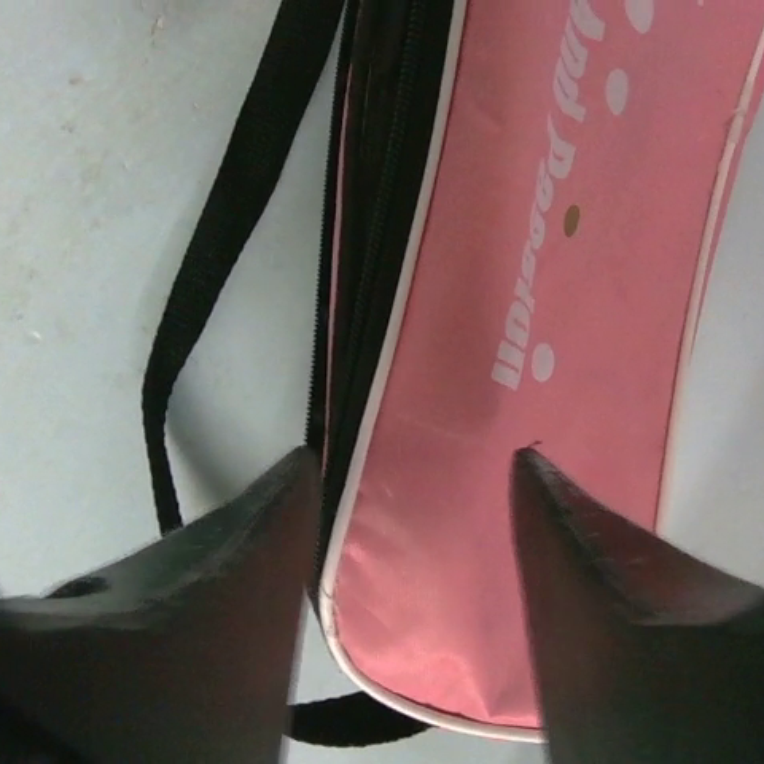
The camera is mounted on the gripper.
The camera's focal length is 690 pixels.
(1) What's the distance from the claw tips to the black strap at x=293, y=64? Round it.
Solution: About 14 centimeters straight-line.
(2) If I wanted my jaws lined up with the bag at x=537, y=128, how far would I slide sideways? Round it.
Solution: Roughly 3 centimeters to the right.
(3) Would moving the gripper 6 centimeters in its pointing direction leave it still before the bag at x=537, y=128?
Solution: yes
